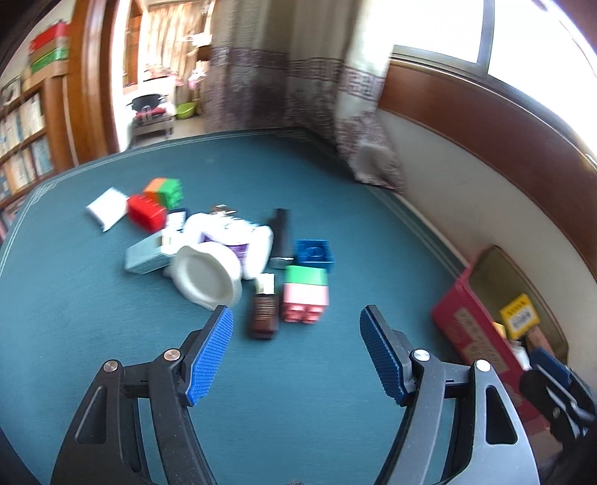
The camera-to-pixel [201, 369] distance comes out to 2.8 inches.
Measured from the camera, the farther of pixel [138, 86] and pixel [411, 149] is pixel [138, 86].
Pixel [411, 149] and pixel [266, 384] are 16.6 inches apart.
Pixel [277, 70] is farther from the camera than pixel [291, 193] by 4.4 inches.
